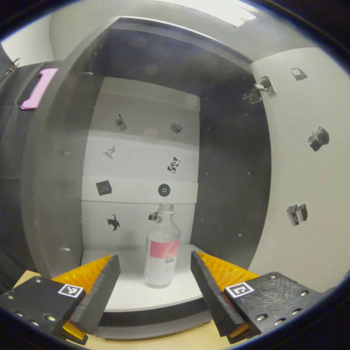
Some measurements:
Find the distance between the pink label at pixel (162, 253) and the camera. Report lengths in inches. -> 9.3 in
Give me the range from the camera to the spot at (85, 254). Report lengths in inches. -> 13.0 in
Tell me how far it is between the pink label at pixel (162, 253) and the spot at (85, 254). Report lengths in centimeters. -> 26.6 cm
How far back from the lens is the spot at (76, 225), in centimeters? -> 29.6 cm
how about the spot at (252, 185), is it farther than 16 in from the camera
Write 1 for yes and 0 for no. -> 0
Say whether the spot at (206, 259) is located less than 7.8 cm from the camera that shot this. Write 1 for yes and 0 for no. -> 0
